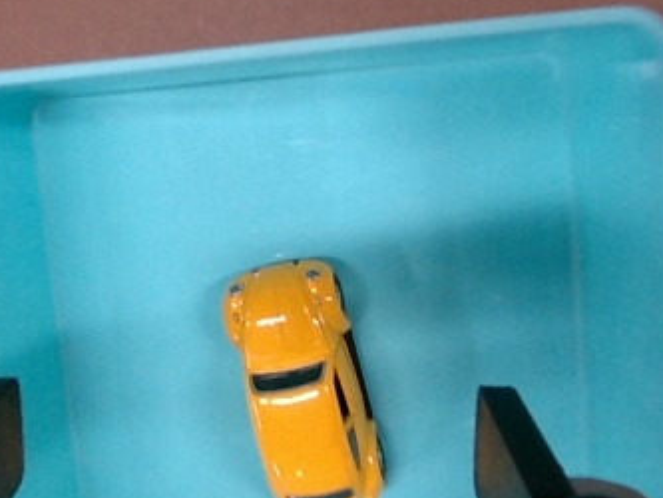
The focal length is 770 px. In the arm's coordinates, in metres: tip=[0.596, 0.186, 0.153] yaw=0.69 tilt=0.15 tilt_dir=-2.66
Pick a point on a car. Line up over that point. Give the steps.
Car: pixel (285, 319)
Where the gripper would land: (327, 275)
Offset right in the image: about -0.015 m
Offset up in the image: about -0.015 m
Image right, in the arm's axes = (cos(yaw), sin(yaw)) = (cos(0.69), sin(0.69)) = (0.771, 0.637)
Image up, in the arm's axes = (-sin(yaw), cos(yaw)) = (-0.637, 0.771)
Move = offset right * image right + offset up * image up = -0.015 * (0.771, 0.637) + (-0.015) * (-0.637, 0.771) = (-0.002, -0.021) m
New position = tip + move = (0.596, 0.186) + (-0.002, -0.021) = (0.594, 0.165) m
Length of the move = sqrt((-0.002)^2 + (-0.021)^2) = 0.021 m
Lined up to begin with (within 0.02 m)? 0.021 >= 0.02, so no
